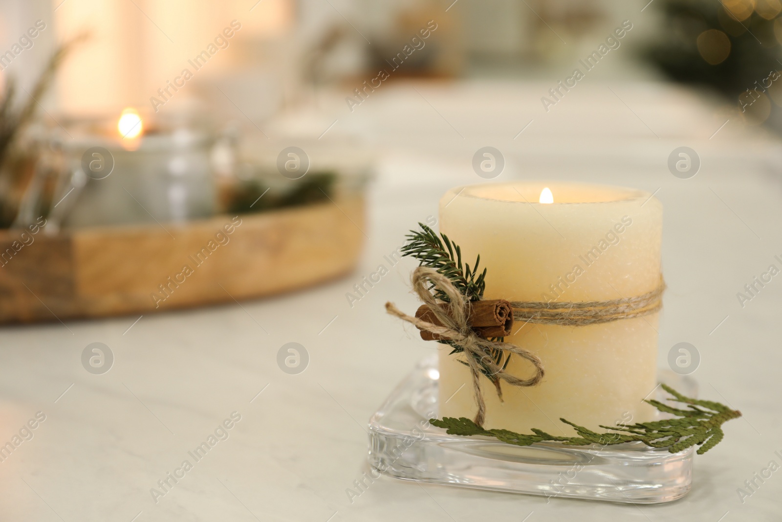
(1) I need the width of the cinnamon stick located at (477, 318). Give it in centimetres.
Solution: 1.0 centimeters
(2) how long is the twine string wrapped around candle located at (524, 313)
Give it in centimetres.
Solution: 8.8 centimeters
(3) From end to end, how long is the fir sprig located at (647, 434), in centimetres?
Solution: 10.0 centimeters
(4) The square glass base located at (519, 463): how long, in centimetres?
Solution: 10.6 centimeters
